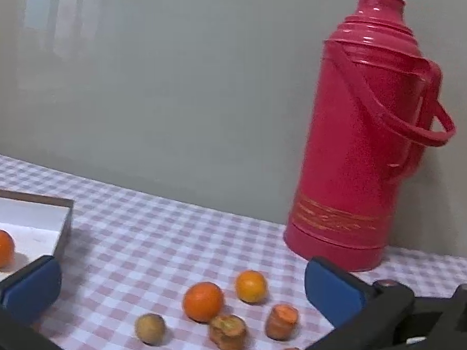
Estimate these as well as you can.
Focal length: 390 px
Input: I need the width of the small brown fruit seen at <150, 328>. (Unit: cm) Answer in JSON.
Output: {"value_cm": 2.7}
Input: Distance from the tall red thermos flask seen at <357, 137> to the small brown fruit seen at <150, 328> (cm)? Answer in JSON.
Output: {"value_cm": 32.6}
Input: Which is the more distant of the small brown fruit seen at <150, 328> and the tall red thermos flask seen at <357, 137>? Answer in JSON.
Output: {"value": "tall red thermos flask"}
